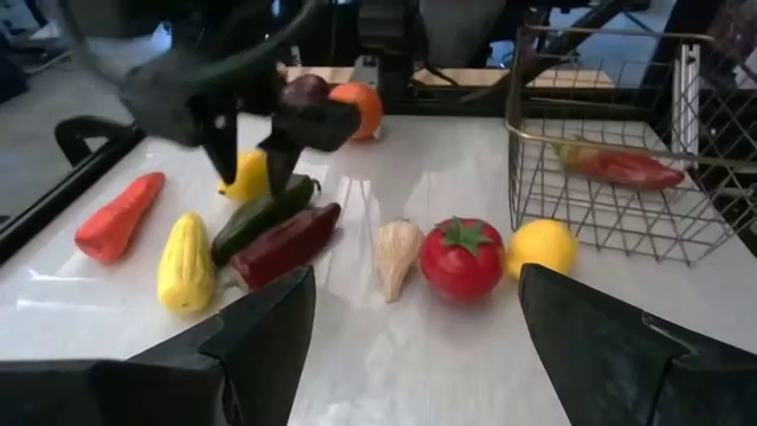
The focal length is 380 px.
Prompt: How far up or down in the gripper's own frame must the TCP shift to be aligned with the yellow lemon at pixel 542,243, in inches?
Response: down: 2.8 in

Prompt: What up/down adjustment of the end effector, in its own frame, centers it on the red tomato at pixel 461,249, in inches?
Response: down: 2.6 in

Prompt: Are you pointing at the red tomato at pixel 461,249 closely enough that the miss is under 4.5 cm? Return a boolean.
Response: false

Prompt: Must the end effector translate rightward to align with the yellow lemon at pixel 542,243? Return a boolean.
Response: true

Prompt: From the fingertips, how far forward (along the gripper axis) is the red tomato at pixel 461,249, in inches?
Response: 6.6 in

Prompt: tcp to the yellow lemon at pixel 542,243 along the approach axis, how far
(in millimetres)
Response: 190 mm

